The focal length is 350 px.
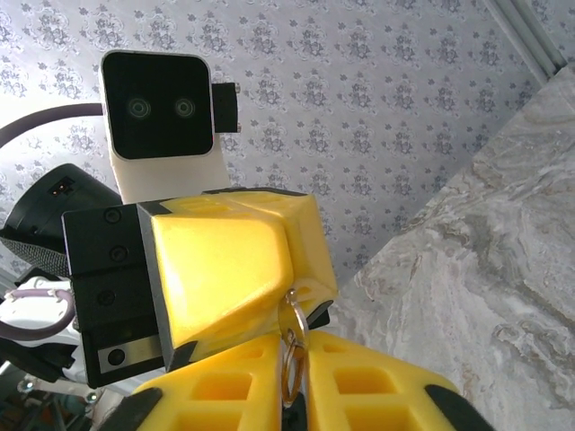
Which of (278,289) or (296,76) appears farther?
(296,76)

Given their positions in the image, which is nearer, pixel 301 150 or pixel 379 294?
pixel 379 294

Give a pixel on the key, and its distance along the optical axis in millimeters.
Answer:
(293, 355), 83 millimeters

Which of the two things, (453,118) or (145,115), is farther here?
(453,118)

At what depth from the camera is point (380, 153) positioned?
702 millimetres

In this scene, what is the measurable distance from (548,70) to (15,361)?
0.96 meters

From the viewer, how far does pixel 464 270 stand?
0.49m

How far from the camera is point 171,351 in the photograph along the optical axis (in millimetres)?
92

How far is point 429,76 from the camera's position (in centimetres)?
67.0

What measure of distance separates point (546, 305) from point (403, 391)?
1.347 ft

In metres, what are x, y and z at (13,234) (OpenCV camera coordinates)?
(-0.150, 0.010, 0.189)

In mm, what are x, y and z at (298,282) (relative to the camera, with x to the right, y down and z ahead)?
(2, 15, 80)

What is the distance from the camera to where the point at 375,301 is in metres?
0.60

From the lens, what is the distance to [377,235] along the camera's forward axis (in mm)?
755

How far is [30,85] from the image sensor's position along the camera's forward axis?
1.950ft

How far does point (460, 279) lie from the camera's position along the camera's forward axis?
489 mm

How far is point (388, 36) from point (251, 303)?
0.69 metres
